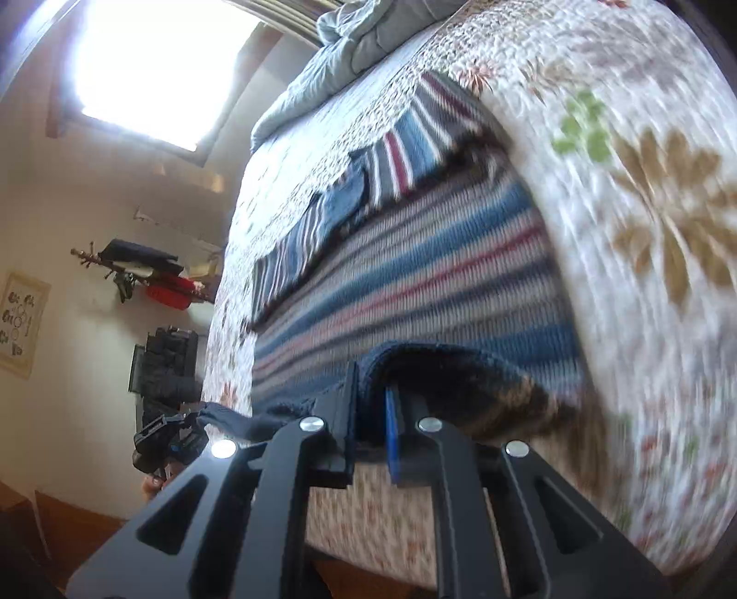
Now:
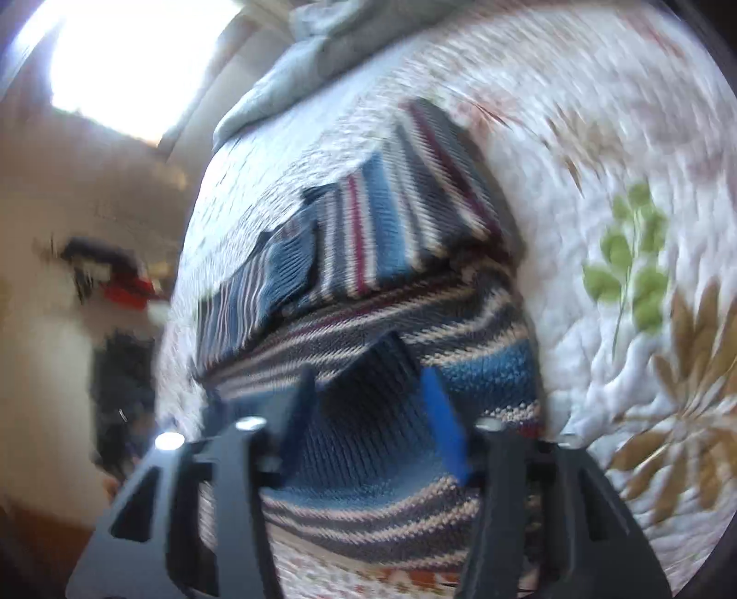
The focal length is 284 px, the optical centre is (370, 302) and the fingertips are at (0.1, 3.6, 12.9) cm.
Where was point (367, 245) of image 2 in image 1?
[406, 165]
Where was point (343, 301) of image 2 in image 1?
[388, 208]
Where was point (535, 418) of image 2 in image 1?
[537, 227]
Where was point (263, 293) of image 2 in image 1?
[322, 226]
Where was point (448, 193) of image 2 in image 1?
[456, 117]
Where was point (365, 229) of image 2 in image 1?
[403, 157]
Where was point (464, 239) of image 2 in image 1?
[468, 137]
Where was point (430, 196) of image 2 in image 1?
[445, 121]
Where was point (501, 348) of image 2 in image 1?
[504, 192]
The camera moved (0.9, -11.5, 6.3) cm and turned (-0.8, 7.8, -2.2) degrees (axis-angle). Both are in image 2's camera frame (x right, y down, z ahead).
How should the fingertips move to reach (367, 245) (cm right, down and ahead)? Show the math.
Same point in image 1: (406, 165)
Lens distortion: too large to triangulate
Estimated depth ≈ 24.3 cm
Right of the camera = (x − centre x) × depth / focal length = (367 − 370) × 24.3 / 284 = -0.3 cm
Down from the camera = (y − centre y) × depth / focal length = (245 − 302) × 24.3 / 284 = -4.9 cm
From the fingertips = (right, down, depth) − fingertips = (-0.3, -4.9, 24.3) − (0.1, 3.6, 12.9) = (-0.4, -8.5, 11.4) cm
Would closing now pinch that exact spot? no
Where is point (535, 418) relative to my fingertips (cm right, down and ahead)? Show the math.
Same point in image 1: (537, 227)
Lens distortion: too large to triangulate
Estimated depth ≈ 12.3 cm
Right of the camera ≈ 8.8 cm
Down from the camera ≈ 6.2 cm
From the fingertips = (right, down, depth) − fingertips = (8.8, 6.2, 12.3) − (0.1, 3.6, 12.9) = (8.7, 2.6, -0.6) cm
Would closing now pinch that exact spot? no
